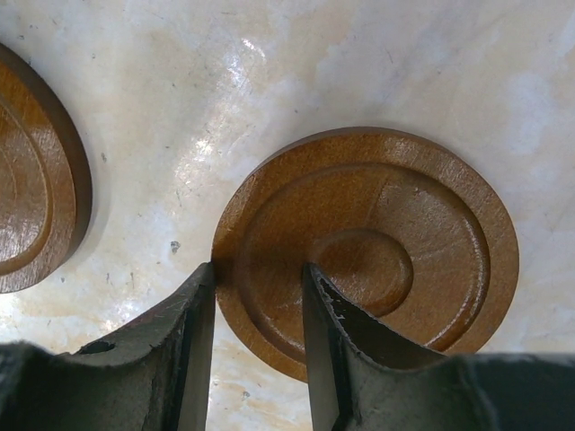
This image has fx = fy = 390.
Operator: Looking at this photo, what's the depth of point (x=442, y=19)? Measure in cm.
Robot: ~11.8 centimeters
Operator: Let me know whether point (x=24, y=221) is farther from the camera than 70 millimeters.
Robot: Yes
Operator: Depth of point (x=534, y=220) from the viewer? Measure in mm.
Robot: ~139 millimeters
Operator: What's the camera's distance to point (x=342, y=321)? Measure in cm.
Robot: ~9.1 centimeters
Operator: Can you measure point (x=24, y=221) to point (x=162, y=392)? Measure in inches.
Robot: ~5.1 inches
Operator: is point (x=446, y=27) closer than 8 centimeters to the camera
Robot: No
